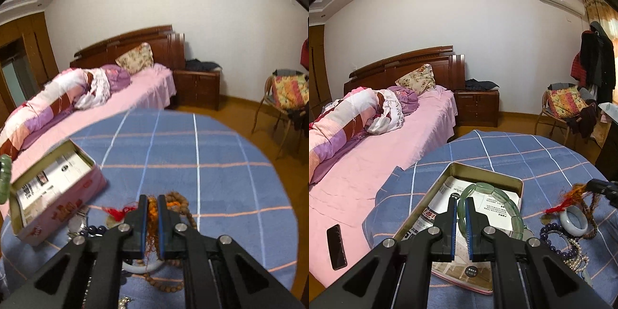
- What's the camera depth reading for the surface at (468, 41) (mm)? Just the number.
= 1534
- Find out if the pink sheet located at (391, 152) is farther than 1000 millimetres from the camera
True or false?
= False.
- What's the range from the camera to the patchwork cushion located at (565, 102) (mm)? Just the number.
= 1163
